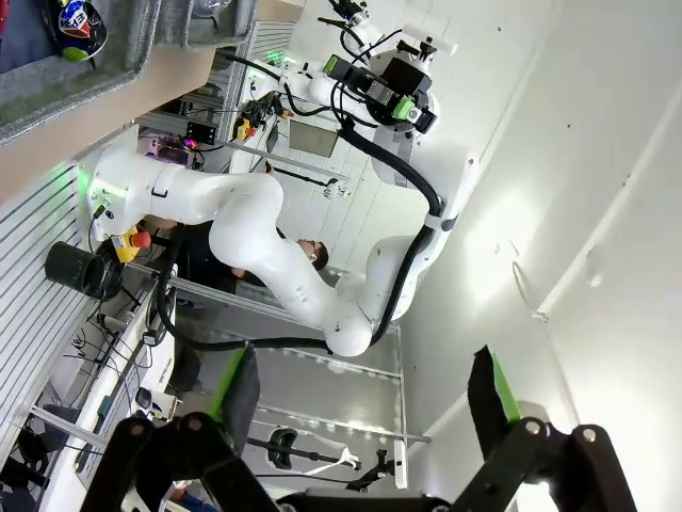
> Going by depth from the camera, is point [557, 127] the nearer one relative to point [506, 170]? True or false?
True.
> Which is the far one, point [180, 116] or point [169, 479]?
Point [180, 116].
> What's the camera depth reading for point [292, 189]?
3.47 meters.
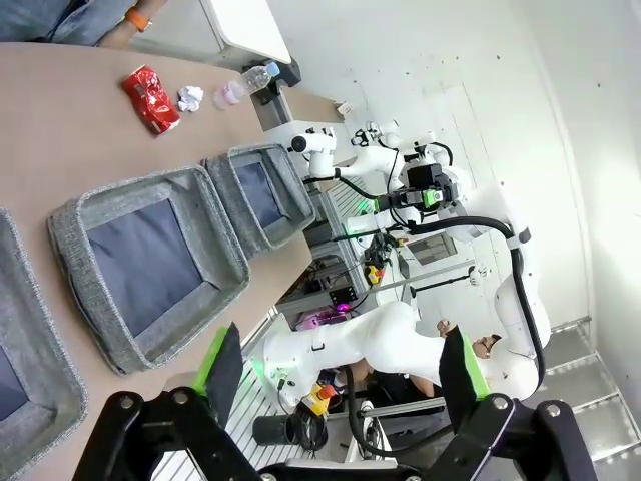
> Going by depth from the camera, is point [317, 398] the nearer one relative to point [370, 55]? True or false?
True.
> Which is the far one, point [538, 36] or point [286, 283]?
Point [538, 36].
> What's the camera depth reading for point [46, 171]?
0.37 meters.
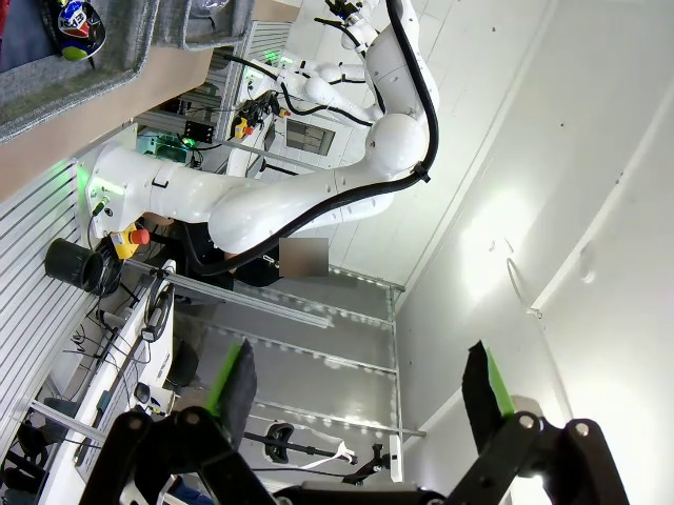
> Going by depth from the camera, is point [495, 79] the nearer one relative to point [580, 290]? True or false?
False.
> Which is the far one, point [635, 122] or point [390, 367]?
Point [390, 367].
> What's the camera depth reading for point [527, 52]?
2.66 meters.
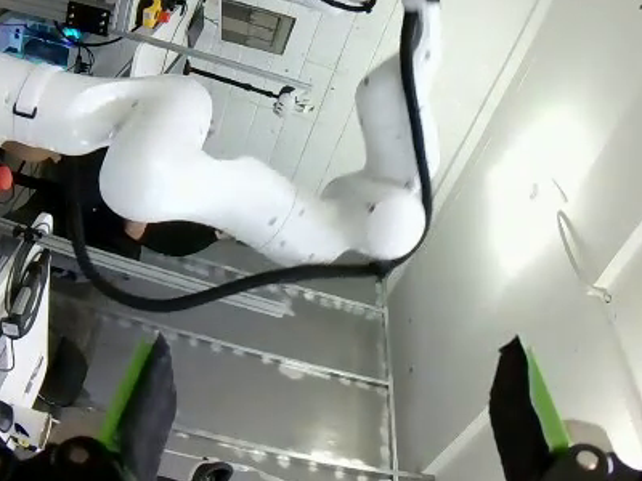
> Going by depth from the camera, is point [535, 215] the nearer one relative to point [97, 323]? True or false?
True.
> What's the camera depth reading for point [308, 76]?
3.39 meters.
